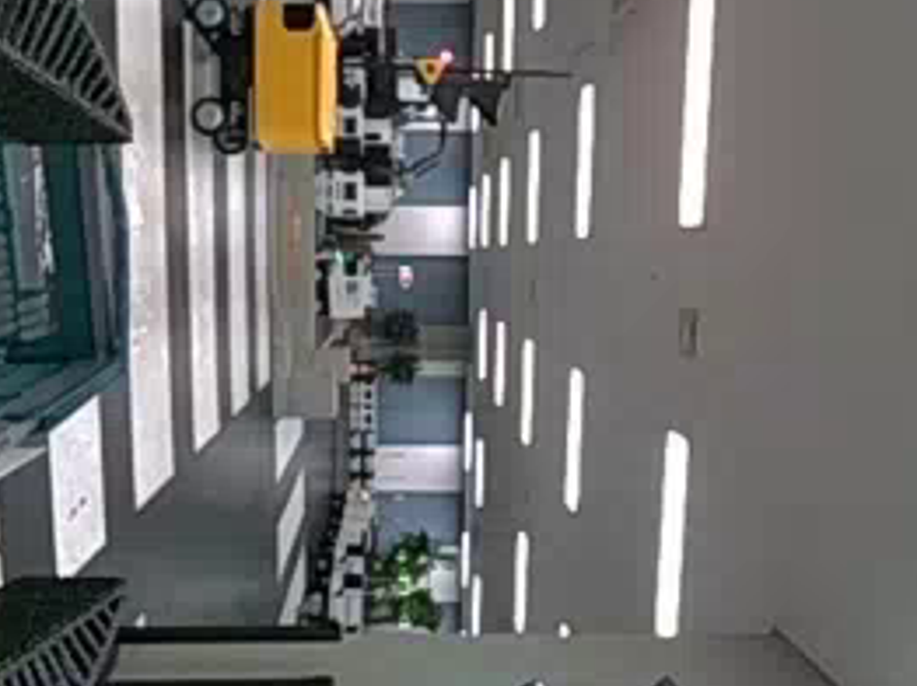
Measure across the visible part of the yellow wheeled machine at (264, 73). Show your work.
Real span ≈ 73.4 cm
Endpoints: (264, 1), (264, 148)
Apparent span = 148 − 1 = 147 px
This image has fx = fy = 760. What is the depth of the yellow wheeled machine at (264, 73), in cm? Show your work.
Depth = focal length × real span / apparent span = 760 × 73.4 / 147 = 379.5 cm
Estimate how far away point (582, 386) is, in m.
6.439
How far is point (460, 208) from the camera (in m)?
12.885
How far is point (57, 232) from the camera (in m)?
0.452
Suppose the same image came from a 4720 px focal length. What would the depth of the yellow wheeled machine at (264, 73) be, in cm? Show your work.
Depth = focal length × real span / apparent span = 4720 × 73.4 / 147 = 2356.8 cm
